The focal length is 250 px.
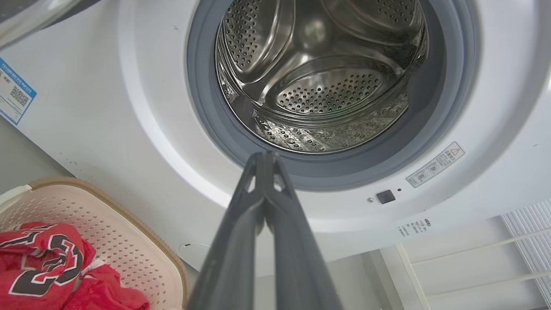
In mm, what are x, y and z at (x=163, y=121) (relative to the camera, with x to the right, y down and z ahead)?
(-168, -50, 374)

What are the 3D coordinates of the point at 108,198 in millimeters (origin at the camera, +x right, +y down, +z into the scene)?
(-255, 66, 379)

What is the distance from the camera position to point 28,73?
0.34m

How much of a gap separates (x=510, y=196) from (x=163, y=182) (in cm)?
52.1

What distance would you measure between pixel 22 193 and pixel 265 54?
563 mm

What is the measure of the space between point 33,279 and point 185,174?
8.88 inches

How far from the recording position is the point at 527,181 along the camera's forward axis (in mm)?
329

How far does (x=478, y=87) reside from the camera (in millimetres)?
285

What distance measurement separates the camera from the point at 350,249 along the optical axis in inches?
18.17

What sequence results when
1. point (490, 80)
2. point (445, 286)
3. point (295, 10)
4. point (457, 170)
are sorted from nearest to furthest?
point (490, 80)
point (457, 170)
point (295, 10)
point (445, 286)

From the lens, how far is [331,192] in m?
0.42

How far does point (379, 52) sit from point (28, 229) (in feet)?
2.51

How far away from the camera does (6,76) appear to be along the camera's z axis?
34.5cm

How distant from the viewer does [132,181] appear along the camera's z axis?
1.439 ft

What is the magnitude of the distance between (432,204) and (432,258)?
6.330 ft

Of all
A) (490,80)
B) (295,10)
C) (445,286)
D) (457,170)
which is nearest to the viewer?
(490,80)

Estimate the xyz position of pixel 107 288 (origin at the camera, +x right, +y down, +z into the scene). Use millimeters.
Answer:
(-256, 203, 379)

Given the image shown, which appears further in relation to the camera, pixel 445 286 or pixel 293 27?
pixel 445 286

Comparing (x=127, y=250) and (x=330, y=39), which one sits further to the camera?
(x=330, y=39)

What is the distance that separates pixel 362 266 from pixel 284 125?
3.797ft

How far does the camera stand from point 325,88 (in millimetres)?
704

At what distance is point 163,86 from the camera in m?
0.34

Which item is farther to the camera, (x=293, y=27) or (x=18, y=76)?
(x=293, y=27)
